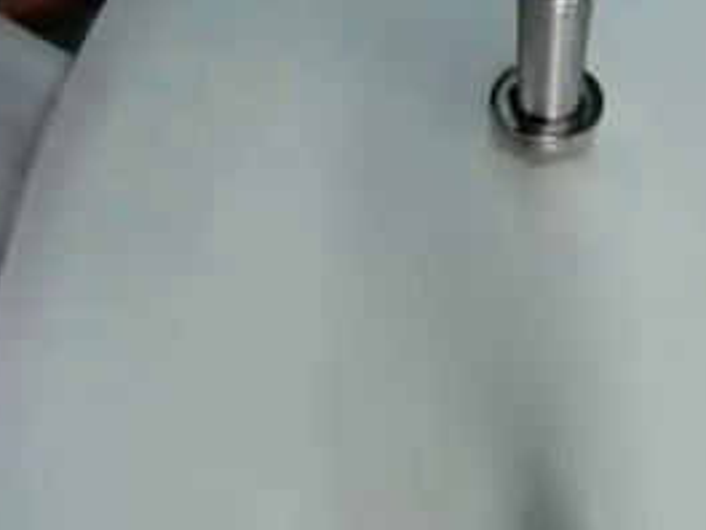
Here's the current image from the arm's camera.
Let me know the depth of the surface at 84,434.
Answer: 185 mm.
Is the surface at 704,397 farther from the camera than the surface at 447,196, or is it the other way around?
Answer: The surface at 447,196.
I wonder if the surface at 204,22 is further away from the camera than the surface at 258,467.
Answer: Yes.
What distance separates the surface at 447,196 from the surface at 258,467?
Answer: 100 mm.
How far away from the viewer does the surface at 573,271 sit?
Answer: 155 mm.
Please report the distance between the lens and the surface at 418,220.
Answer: 177 mm.
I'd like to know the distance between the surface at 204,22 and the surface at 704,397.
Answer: 271 mm.
